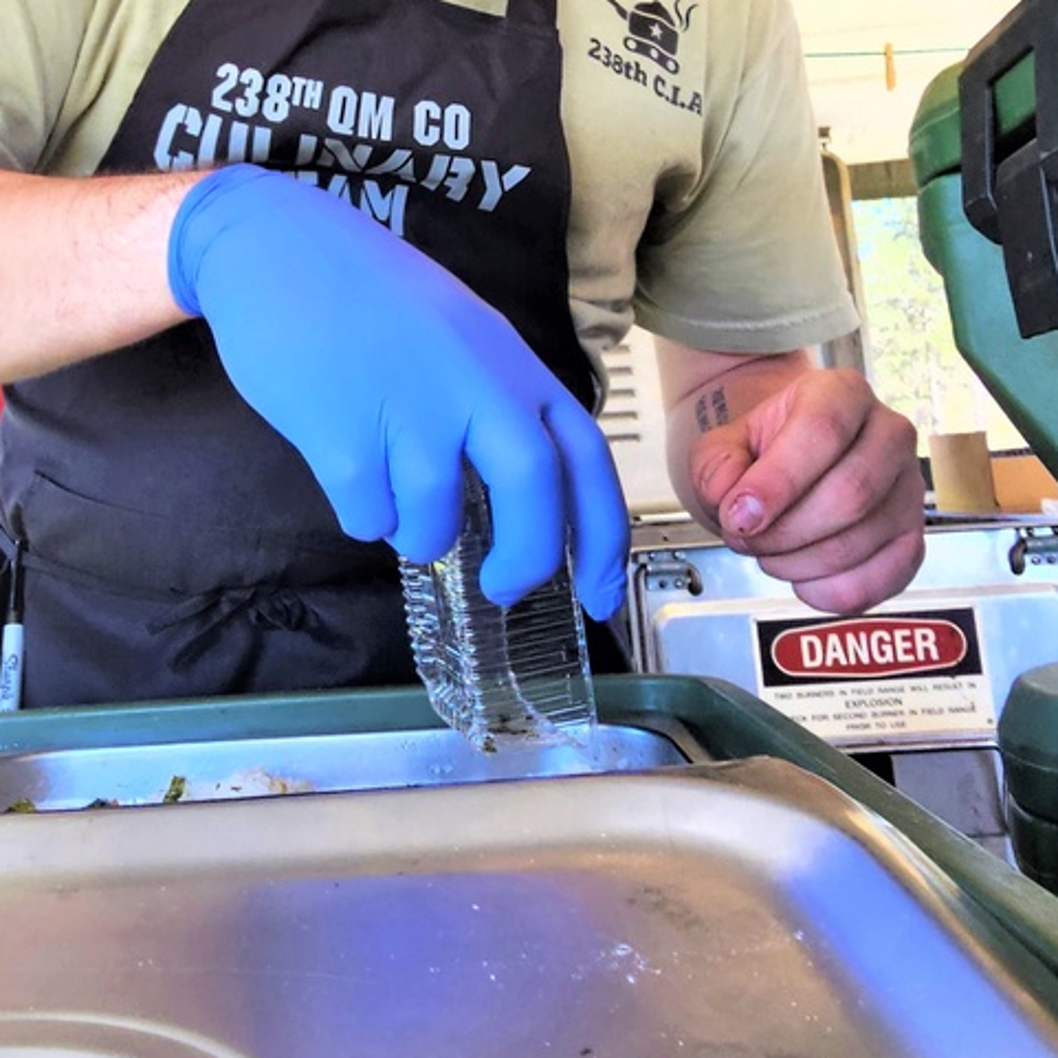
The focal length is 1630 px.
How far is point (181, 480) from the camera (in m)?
0.76
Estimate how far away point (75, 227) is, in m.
0.66
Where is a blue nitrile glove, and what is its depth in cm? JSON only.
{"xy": [399, 386], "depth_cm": 59.5}
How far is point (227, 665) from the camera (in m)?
0.76
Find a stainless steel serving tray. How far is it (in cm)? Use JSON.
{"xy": [269, 770], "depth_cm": 63.3}
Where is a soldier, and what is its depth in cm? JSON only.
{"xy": [386, 42], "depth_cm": 79.0}
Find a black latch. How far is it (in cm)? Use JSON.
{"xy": [1050, 155], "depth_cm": 45.7}
